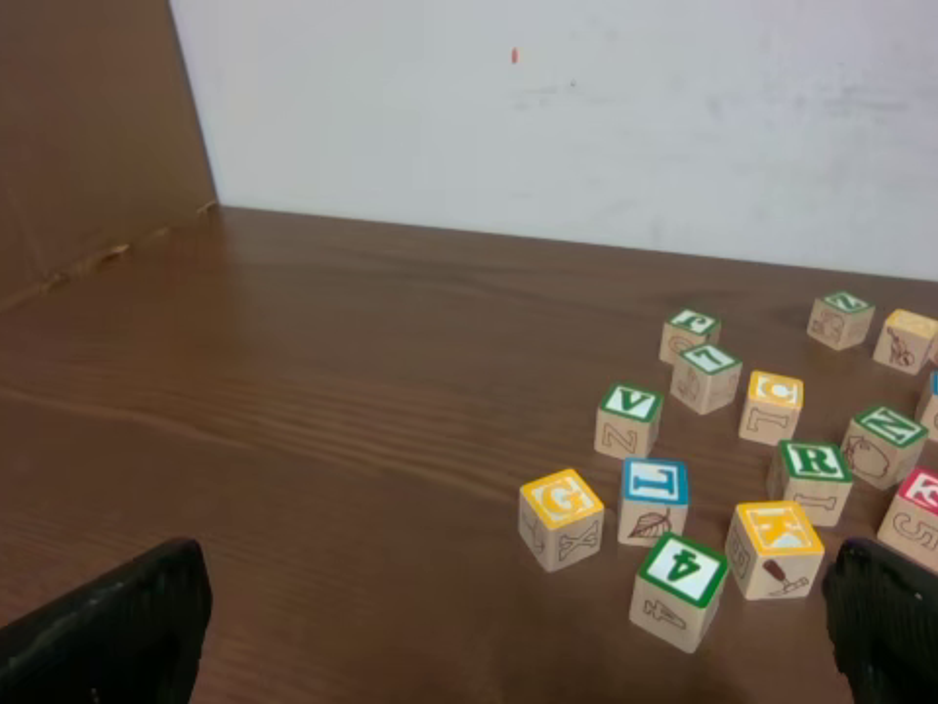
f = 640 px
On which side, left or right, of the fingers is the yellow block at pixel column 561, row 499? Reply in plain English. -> From the hand's current position, the yellow block at pixel column 561, row 499 is to the right.
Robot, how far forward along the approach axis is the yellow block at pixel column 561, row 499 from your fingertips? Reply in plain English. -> Looking down the gripper's axis, the fingertips are behind the yellow block at pixel column 561, row 499 by 0.162 m.
